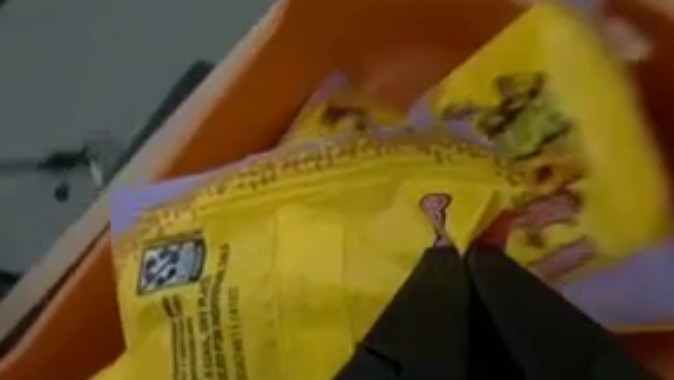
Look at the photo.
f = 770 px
- Tell me if the spot at pixel x=585, y=282 is farther away than the spot at pixel x=585, y=376.
- Yes.
- Depth of the spot at pixel x=382, y=67 from the viewer?
- 24.7 cm.
- What is the distance between the spot at pixel x=564, y=130 and the spot at pixel x=401, y=310, measured point to point?
- 9.7 cm.
- what depth is the spot at pixel x=496, y=53 at
- 17.7 cm.
- Depth ordering question: the spot at pixel x=564, y=130 in front of the spot at pixel x=401, y=310 relative to the camera?
- No.
- Please determine how far apart the spot at pixel x=382, y=67 and the spot at pixel x=258, y=140 are.
- 4.8 cm.
- At what distance from the camera does the spot at pixel x=258, y=140 appear?
- 23.2 cm.
